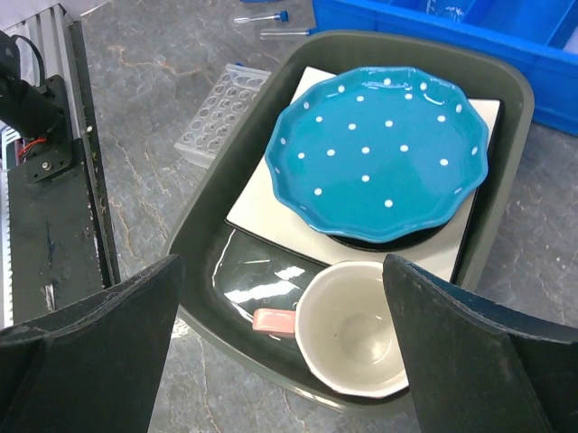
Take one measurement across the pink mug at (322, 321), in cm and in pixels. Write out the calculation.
True span: about 6.9 cm
Endpoints: (313, 279), (339, 392)
Apparent span = sqrt((339 - 313)^2 + (392 - 279)^2) = 116 px
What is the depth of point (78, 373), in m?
0.075
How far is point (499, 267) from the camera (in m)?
0.318
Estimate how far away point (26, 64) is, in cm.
60.5
